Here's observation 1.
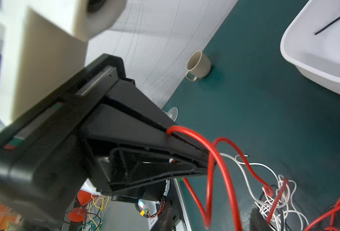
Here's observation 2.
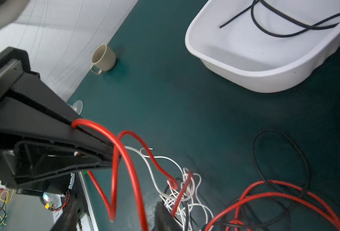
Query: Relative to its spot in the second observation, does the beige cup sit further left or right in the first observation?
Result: right
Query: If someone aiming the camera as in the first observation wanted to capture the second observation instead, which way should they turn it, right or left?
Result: right
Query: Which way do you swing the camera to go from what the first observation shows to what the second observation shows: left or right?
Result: right
